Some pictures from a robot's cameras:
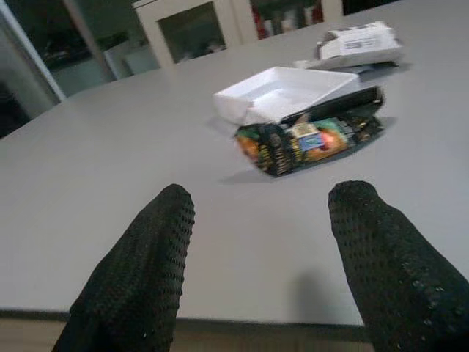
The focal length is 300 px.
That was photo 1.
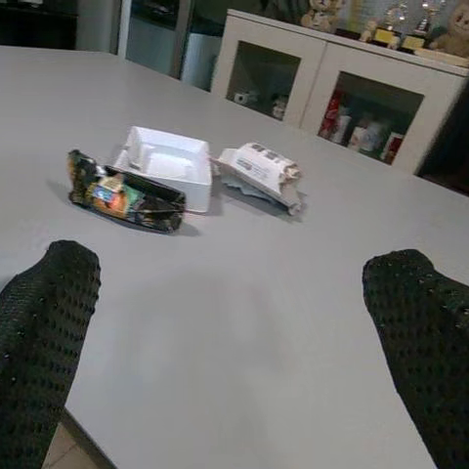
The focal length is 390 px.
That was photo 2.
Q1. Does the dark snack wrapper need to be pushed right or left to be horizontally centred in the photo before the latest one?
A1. left

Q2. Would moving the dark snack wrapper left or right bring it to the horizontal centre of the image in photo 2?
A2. right

